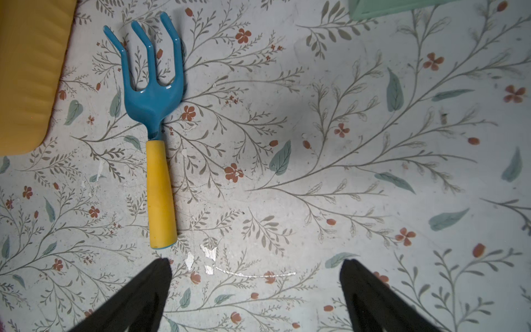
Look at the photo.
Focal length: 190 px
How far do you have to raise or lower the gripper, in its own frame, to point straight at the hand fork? Up 5 cm.
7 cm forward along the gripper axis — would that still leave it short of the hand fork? Yep.
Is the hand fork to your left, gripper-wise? Yep.
